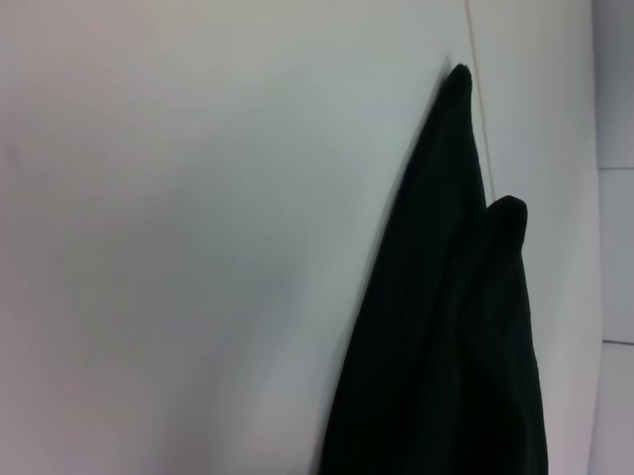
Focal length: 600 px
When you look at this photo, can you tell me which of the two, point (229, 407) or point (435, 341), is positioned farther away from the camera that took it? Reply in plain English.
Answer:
Of point (229, 407) and point (435, 341), the camera is farther from point (435, 341).
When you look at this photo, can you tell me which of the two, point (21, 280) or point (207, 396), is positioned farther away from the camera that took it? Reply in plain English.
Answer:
Of point (21, 280) and point (207, 396), the camera is farther from point (207, 396).
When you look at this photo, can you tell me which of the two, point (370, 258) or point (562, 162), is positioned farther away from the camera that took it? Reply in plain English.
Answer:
Of point (370, 258) and point (562, 162), the camera is farther from point (562, 162).
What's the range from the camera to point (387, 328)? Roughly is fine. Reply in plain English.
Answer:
From the lens, point (387, 328) is about 23 cm away.
